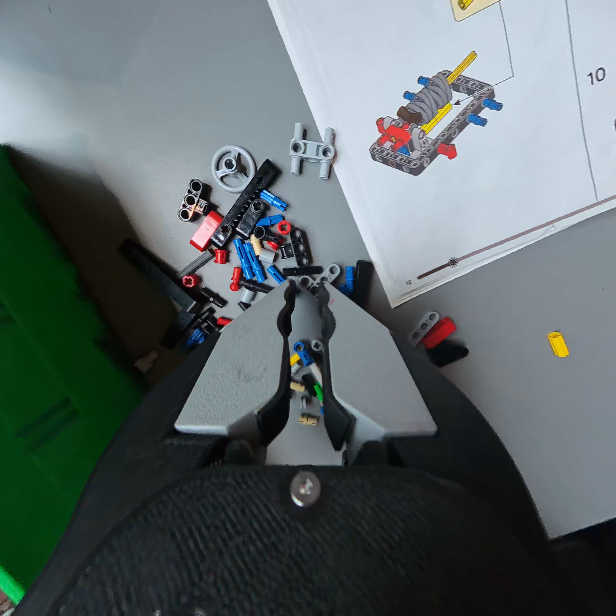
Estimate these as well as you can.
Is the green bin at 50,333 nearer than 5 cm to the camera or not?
No
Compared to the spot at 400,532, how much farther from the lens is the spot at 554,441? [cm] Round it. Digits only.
16
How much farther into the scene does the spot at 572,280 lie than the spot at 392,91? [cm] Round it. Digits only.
3
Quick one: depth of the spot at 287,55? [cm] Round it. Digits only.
13
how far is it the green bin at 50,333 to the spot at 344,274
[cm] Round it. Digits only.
15
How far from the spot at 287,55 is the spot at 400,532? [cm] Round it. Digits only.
19
